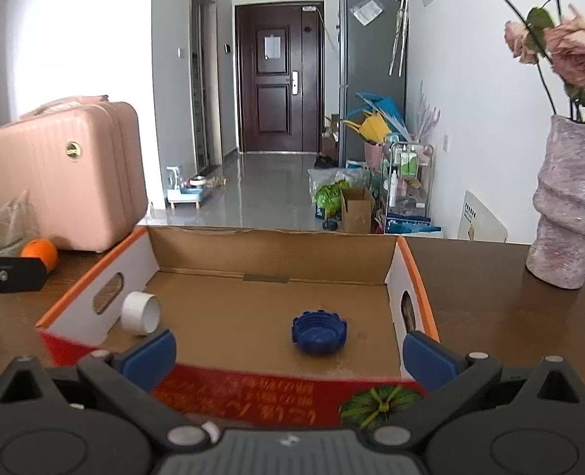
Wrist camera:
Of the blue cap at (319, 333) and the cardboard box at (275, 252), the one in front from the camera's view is the blue cap.
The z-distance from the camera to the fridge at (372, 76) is 9 ft.
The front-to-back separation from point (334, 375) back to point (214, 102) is 12 ft.
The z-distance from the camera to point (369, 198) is 7 ft.
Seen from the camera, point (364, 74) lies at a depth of 9 ft.
